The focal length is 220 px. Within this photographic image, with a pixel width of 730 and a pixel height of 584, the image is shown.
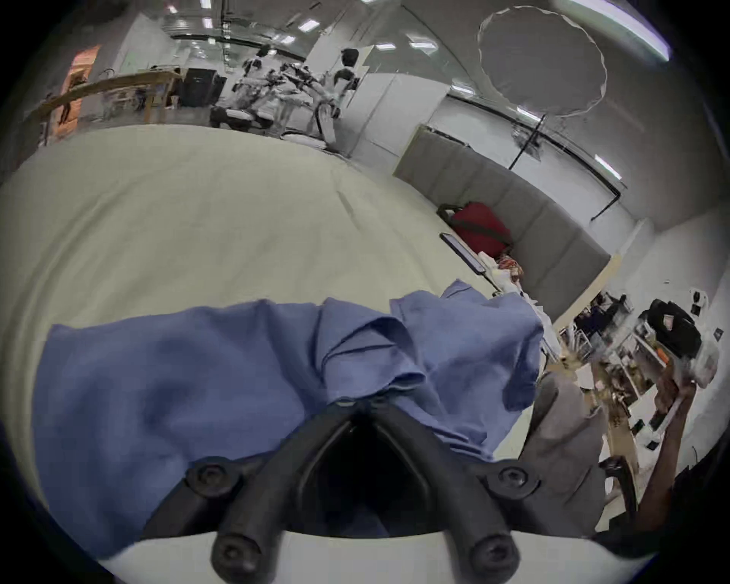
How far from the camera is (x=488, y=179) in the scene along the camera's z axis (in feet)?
2.408

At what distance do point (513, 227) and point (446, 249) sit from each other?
434mm

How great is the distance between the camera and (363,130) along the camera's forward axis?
268.7cm

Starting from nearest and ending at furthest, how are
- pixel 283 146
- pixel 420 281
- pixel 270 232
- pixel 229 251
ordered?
pixel 229 251, pixel 270 232, pixel 420 281, pixel 283 146

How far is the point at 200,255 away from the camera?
14.7 cm

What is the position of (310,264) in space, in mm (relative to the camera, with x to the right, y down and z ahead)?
(-54, -28, 210)

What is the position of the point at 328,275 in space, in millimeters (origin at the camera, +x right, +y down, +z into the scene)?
(-36, -17, 210)

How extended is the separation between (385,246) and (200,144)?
20.32 inches

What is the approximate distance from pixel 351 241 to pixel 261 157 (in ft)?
1.168

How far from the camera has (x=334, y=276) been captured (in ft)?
0.703

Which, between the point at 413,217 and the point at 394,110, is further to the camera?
the point at 394,110

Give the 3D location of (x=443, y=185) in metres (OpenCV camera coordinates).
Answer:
(0.371, -0.508, 0.899)

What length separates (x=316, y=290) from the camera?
187 millimetres

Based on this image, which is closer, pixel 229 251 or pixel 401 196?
pixel 229 251

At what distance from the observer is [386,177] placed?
3.122ft

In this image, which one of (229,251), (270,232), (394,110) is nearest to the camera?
(229,251)

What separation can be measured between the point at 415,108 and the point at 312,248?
3.029 meters

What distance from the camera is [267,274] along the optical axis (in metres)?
0.172

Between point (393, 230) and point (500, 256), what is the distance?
0.491 m

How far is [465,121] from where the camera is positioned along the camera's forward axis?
5113 mm

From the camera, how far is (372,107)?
98.12 inches

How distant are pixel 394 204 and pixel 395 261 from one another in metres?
0.353
